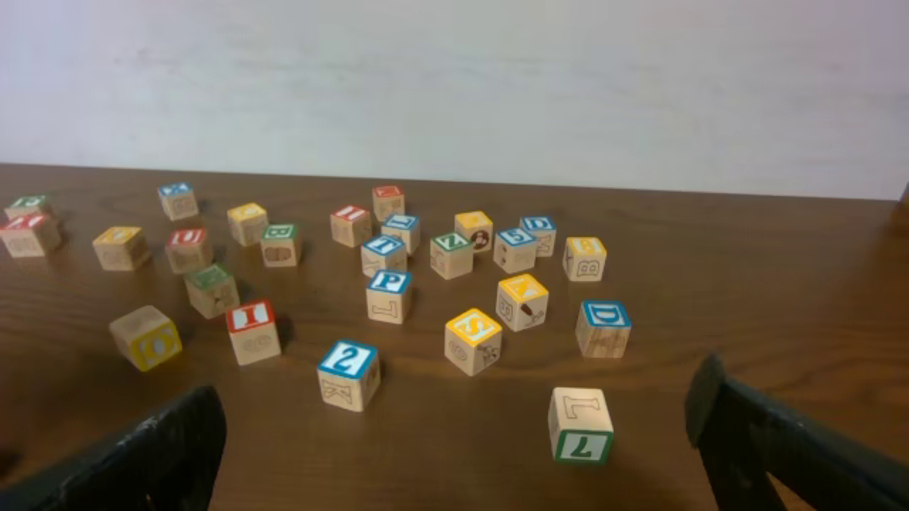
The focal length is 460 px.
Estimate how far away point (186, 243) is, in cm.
40.8
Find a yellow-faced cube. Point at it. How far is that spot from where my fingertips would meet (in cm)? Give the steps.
Where the fingertips would meet: at (449, 422), depth ~ 9.5 cm
Yellow-faced cube: at (473, 338), depth ~ 30.7 cm
Ahead = object depth - fingertip depth = 30.7 - 9.5 = 21.2 cm
Right of the fingertips ~ 1.6 cm
Down from the fingertips ~ 2.2 cm
Distance = sqrt(ahead**2 + right**2 + down**2) = sqrt(21.2**2 + 1.6**2 + 2.2**2) = 21.4 cm
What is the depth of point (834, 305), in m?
0.391
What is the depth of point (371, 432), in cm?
28.1
